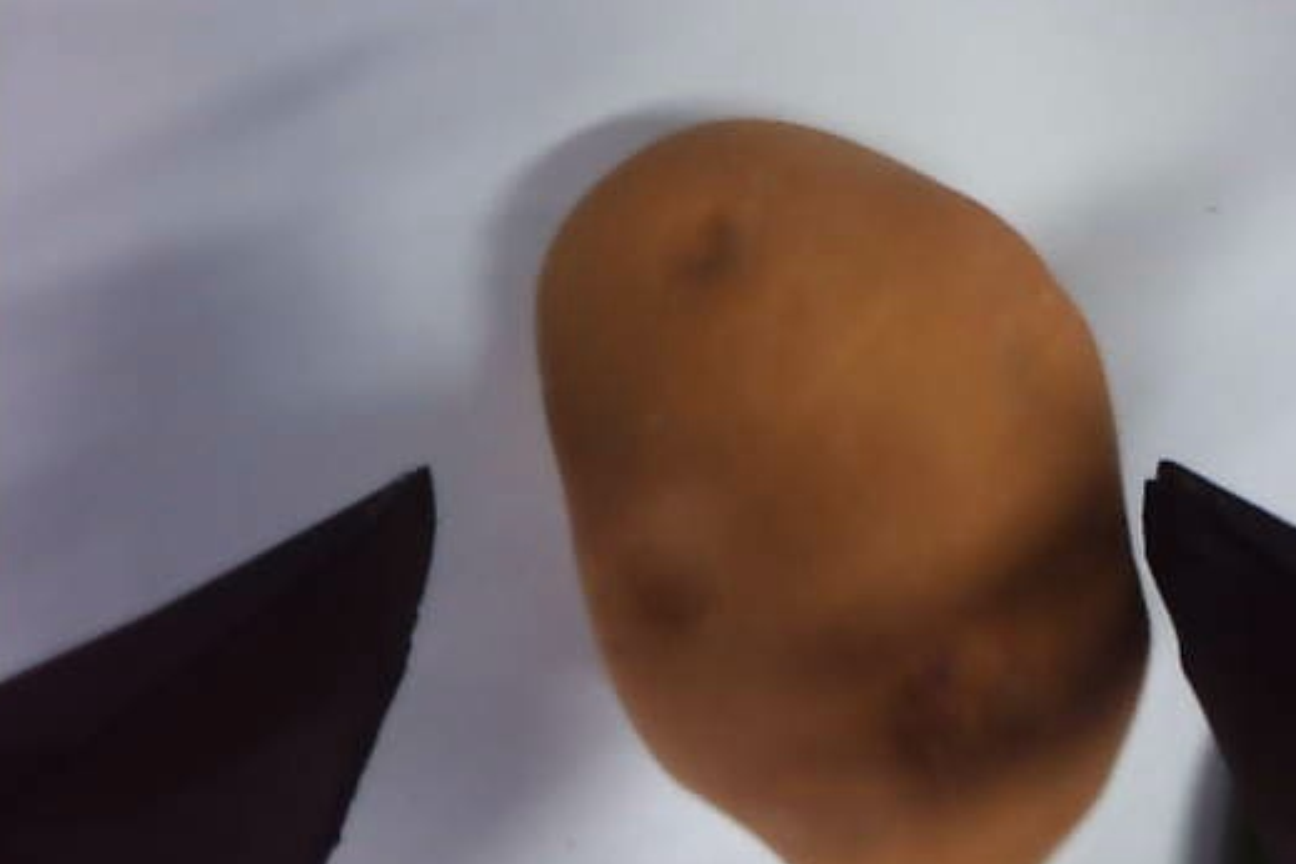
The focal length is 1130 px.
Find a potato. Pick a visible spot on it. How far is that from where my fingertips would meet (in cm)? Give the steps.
Where the fingertips would meet: pixel (795, 505), depth ≈ 13.3 cm
Potato: pixel (830, 400), depth ≈ 11.7 cm
Forward = object depth - fingertip depth = 11.7 - 13.3 = -1.6 cm
Right of the fingertips ≈ 0.4 cm
Down from the fingertips ≈ -1.4 cm
Straight-line distance = sqrt(forward^2 + right^2 + down^2) = sqrt((-1.6)^2 + 0.4^2 + (-1.4)^2) = 2.2 cm
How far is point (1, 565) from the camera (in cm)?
15.6
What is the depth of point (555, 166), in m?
0.175
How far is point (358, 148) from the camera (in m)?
0.171
